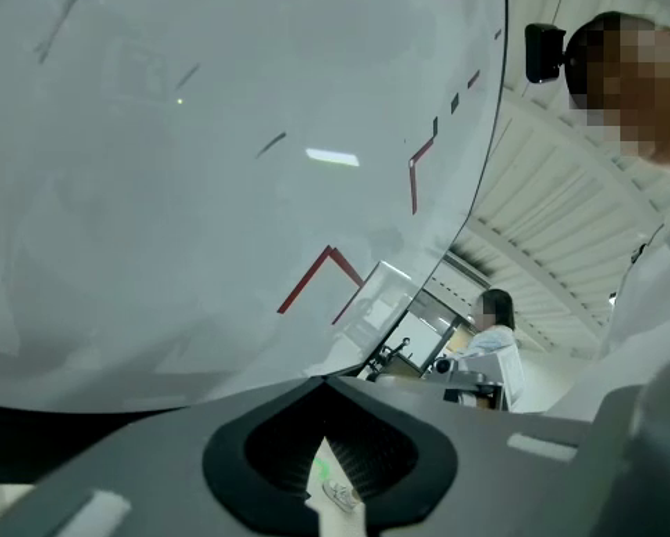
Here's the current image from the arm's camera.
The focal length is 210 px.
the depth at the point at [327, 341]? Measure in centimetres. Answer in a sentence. From the lens, the point at [327, 341] is about 34.5 cm away.
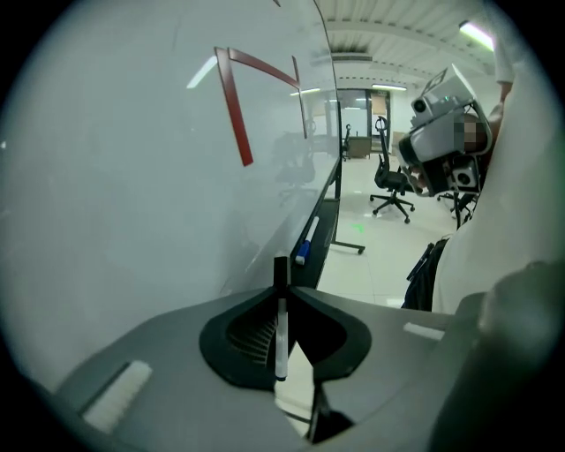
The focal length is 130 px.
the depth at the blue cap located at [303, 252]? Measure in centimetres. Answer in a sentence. From the lens, the blue cap located at [303, 252] is about 19.3 cm away.
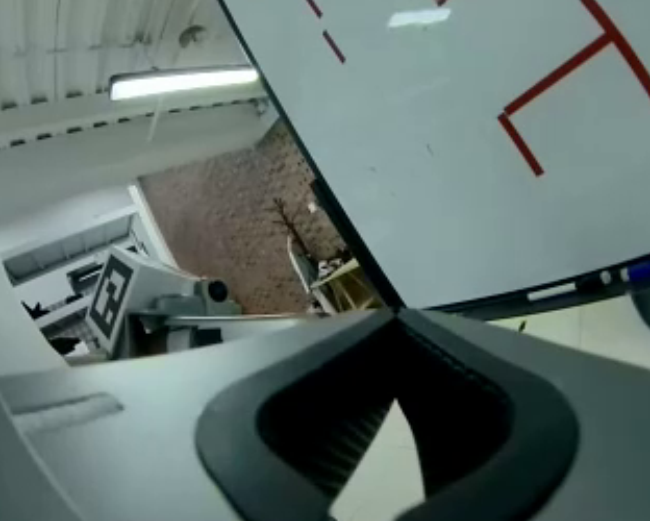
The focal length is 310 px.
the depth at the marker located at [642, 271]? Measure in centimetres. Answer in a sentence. From the lens, the marker located at [642, 271] is about 23.0 cm away.
